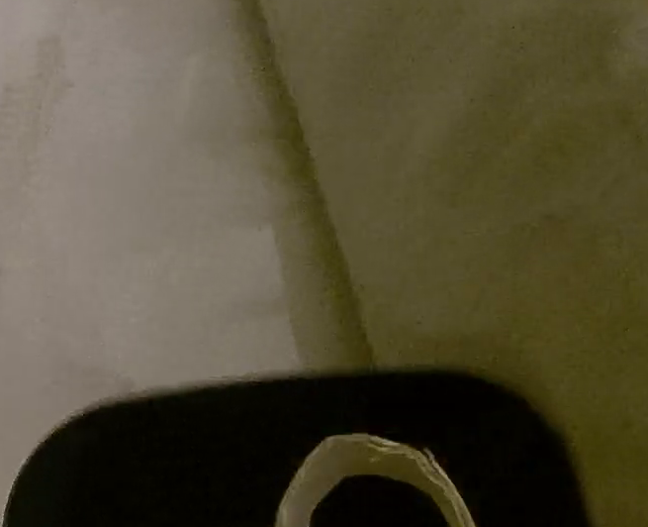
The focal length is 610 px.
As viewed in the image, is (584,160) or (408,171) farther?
(408,171)

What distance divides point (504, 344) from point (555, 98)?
103 millimetres

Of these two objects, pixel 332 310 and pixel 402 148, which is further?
pixel 332 310

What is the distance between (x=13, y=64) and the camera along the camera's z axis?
0.68 meters

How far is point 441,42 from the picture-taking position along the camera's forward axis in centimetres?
27.9

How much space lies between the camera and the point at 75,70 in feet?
2.21

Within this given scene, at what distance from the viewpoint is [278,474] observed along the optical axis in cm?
19.7

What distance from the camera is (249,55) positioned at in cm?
69.9

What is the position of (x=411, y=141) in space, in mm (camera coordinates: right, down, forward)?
(45, -66, 317)

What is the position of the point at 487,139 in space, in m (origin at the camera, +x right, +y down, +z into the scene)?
(0.067, -0.054, 0.247)

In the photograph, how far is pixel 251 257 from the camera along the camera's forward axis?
0.56m

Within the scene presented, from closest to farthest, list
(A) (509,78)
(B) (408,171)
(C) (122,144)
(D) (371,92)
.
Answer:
(A) (509,78) < (B) (408,171) < (D) (371,92) < (C) (122,144)

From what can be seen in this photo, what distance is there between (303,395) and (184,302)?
0.35 m

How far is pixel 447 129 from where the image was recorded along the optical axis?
27.9 centimetres

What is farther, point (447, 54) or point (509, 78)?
point (447, 54)

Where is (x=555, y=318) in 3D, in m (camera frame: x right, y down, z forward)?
(0.085, 0.018, 0.211)

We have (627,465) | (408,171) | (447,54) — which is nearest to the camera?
(627,465)

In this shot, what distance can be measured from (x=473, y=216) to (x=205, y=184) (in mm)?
388

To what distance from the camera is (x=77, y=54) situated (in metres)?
0.69

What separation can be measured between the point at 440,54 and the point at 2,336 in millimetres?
443

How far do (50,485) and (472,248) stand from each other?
19.7cm

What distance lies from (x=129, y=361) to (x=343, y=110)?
27.4cm

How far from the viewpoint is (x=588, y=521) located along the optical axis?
0.639ft
